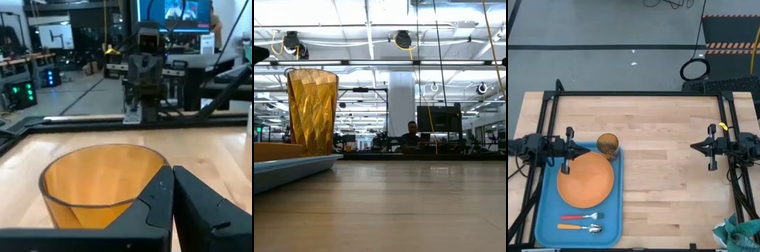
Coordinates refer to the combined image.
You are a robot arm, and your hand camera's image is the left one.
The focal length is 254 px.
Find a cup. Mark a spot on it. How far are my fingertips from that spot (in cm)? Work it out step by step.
Where the fingertips would meet: pixel (171, 182), depth ≈ 11.0 cm
Cup: pixel (100, 176), depth ≈ 22.0 cm
Forward = object depth - fingertip depth = 22.0 - 11.0 = 11.0 cm
Right of the fingertips ≈ -5.2 cm
Down from the fingertips ≈ 1.4 cm
Distance = √(forward² + right² + down²) = √(11.0² + (-5.2)² + 1.4²) = 12.2 cm
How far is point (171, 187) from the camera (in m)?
0.084
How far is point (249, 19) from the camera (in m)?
5.021
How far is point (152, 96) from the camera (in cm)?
71.5
